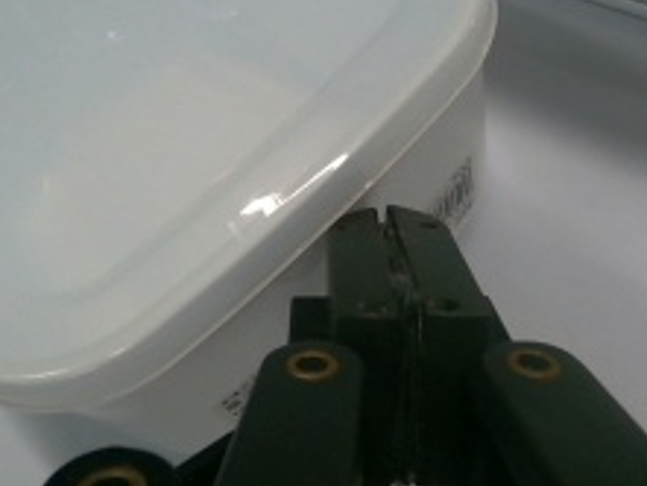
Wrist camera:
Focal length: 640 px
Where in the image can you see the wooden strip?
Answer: No wooden strip visible.
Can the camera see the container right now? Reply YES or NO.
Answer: YES.
